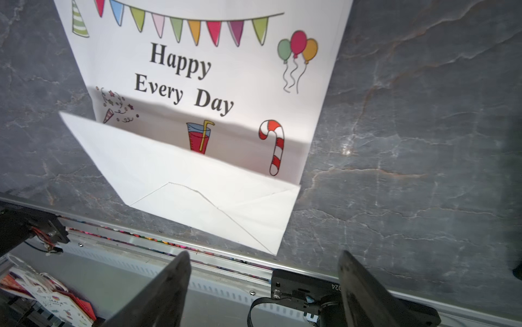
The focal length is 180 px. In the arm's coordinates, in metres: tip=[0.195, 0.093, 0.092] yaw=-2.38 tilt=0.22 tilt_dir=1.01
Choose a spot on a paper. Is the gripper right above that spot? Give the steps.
Paper: at (205, 76)
Going straight down, the gripper lands at: (282, 171)
Gap right in the image ≈ -0.063 m
Gap up in the image ≈ 0.073 m
Image right, in the arm's axes = (cos(yaw), sin(yaw)) = (cos(-2.38), sin(-2.38)) = (-0.724, -0.690)
Image up, in the arm's axes = (-sin(yaw), cos(yaw)) = (0.690, -0.724)
Move = gap right * image right + gap up * image up = -0.063 * (-0.724, -0.690) + 0.073 * (0.690, -0.724) = (0.096, -0.009) m
New position = tip + move = (0.195, 0.093) + (0.096, -0.009) = (0.291, 0.084) m
Length of the move = sqrt(0.096^2 + (-0.009)^2) = 0.096 m
Lined up (within 0.02 m)? 0.096 >= 0.02, so no
